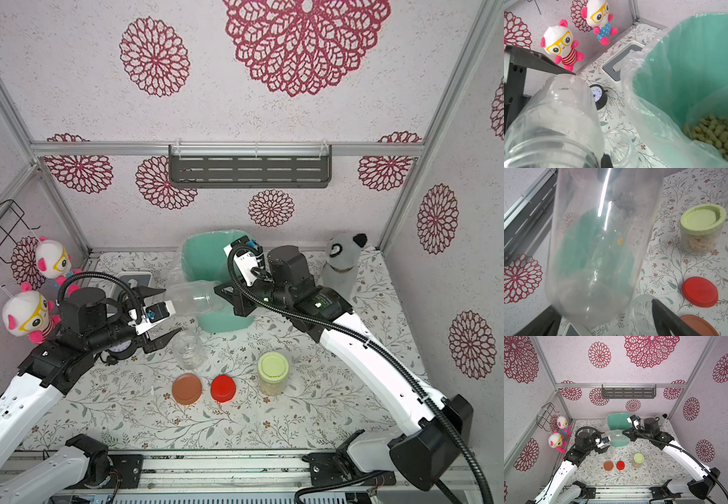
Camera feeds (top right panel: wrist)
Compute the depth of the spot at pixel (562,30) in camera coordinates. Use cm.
53.6
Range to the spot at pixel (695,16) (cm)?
27.7
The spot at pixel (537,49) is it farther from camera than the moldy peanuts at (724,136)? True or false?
true
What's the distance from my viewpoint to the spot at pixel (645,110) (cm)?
19.1
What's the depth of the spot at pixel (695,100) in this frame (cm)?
38.5
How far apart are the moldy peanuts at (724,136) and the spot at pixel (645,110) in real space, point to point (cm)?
25.2
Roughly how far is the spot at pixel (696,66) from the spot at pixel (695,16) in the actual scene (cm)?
10.5
